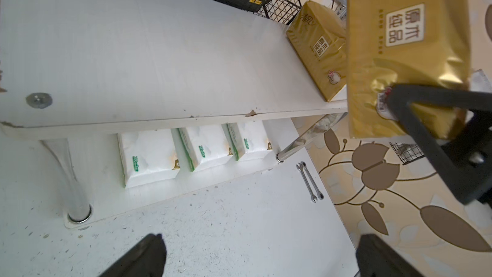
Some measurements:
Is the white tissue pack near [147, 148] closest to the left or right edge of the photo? Left
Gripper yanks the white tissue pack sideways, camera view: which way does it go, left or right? Right
